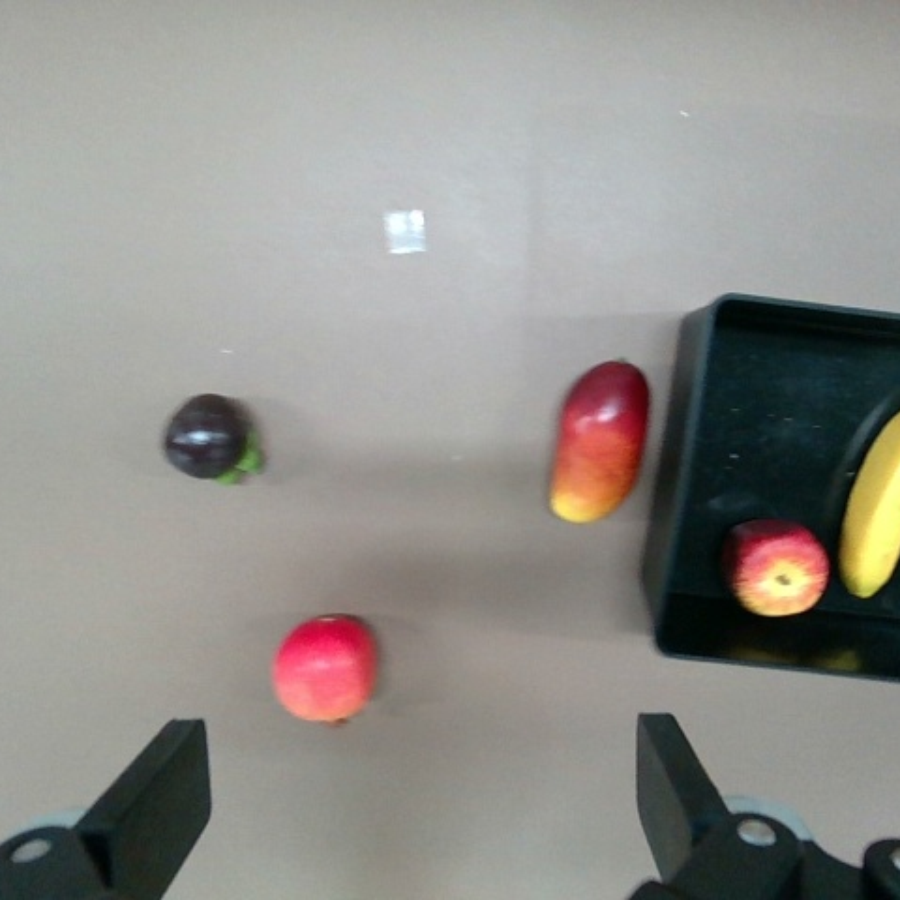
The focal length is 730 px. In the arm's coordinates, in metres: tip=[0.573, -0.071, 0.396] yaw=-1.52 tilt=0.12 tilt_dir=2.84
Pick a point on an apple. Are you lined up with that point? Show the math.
Apple: pixel (773, 561)
Going straight down, the gripper lands at: (481, 432)
Gap right in the image: about 0.206 m
Gap up in the image: about -0.086 m
Image right, in the arm's axes = (cos(yaw), sin(yaw)) = (cos(-1.52), sin(-1.52)) = (0.051, -0.999)
Image up, in the arm's axes = (-sin(yaw), cos(yaw)) = (0.999, 0.051)
Move = gap right * image right + gap up * image up = 0.206 * (0.051, -0.999) + (-0.086) * (0.999, 0.051) = (-0.075, -0.210) m
Goal = tip + move = (0.573, -0.071) + (-0.075, -0.210) = (0.498, -0.281) m
Length of the move = sqrt((-0.075)^2 + (-0.210)^2) = 0.223 m
Lined up (within 0.02 m)? 0.223 >= 0.02, so no
